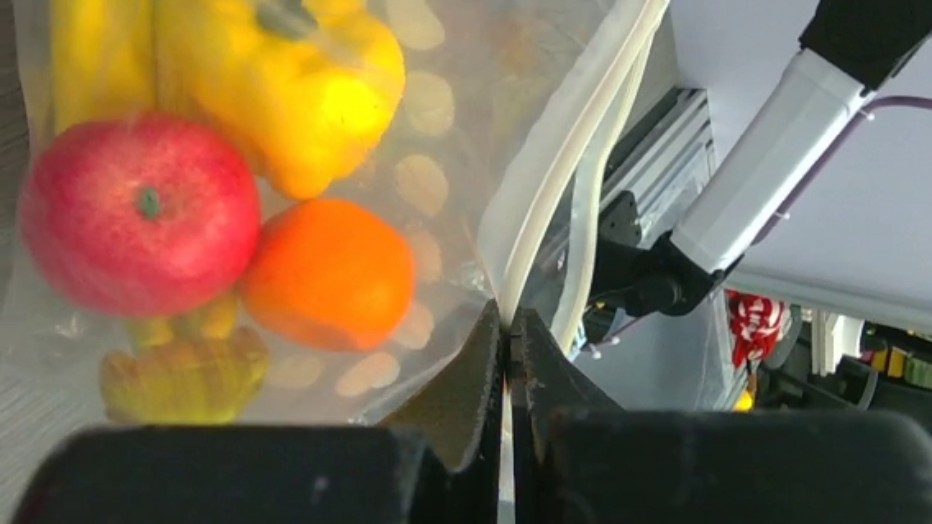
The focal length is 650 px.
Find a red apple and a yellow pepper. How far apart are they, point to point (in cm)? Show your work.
Red apple: at (137, 209), depth ≈ 21.3 cm
Yellow pepper: at (274, 55), depth ≈ 22.6 cm
Gap in the image plane ≈ 6.9 cm
Depth gap = 22.6 - 21.3 = 1.3 cm
Total distance = √(gap in the image plane² + depth gap²) = √(6.9² + 1.3²) = 7.0 cm
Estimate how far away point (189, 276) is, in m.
0.221
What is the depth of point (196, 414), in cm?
23.7
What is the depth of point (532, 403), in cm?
8.6
